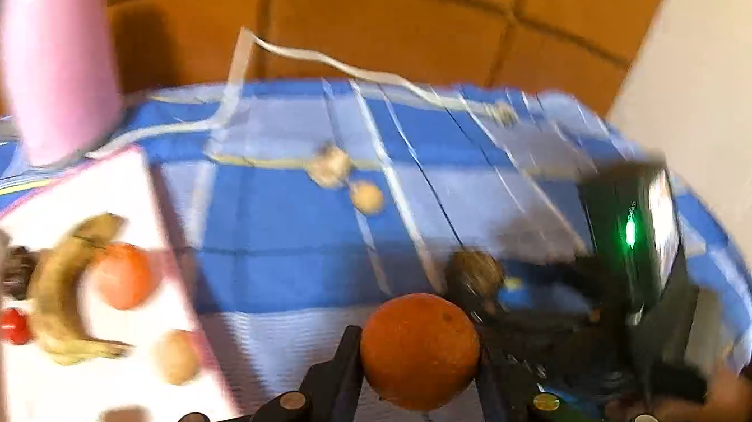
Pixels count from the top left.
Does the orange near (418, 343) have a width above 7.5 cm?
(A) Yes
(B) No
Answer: (B)
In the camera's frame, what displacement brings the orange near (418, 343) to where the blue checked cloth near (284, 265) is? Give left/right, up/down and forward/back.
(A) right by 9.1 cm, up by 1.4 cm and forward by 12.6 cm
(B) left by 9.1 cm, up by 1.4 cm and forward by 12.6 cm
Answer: (B)
